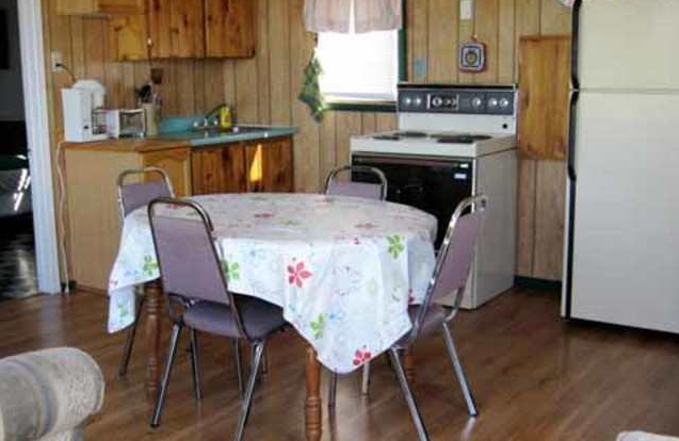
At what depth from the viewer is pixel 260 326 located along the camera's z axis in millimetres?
3226

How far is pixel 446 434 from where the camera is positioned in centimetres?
342

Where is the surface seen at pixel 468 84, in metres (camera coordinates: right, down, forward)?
(0.75, -0.79, 5.44)

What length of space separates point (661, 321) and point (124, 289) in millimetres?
2579

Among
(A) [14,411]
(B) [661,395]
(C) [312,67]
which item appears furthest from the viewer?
(C) [312,67]

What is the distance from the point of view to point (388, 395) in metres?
3.80

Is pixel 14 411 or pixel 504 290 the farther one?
pixel 504 290

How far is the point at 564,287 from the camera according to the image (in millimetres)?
4771

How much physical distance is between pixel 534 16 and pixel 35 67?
9.20 ft

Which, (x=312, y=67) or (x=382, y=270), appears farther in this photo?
(x=312, y=67)

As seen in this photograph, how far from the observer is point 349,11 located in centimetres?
582

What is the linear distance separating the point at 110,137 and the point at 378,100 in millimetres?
1686

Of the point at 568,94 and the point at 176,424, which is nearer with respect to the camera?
the point at 176,424

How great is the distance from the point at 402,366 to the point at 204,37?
3070 mm

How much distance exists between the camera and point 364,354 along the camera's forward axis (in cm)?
311

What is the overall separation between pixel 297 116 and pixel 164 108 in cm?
88

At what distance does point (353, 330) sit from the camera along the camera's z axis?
10.2 feet

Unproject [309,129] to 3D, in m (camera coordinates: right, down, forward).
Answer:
(-0.20, -0.61, 6.19)

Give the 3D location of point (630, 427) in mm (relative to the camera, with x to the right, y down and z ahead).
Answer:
(1081, 771, 3465)

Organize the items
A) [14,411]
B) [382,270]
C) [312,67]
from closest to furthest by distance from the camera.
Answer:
1. [14,411]
2. [382,270]
3. [312,67]

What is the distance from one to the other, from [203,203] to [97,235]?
1.71m

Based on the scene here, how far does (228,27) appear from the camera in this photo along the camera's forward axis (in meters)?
6.07

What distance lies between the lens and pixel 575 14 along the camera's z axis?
449 centimetres
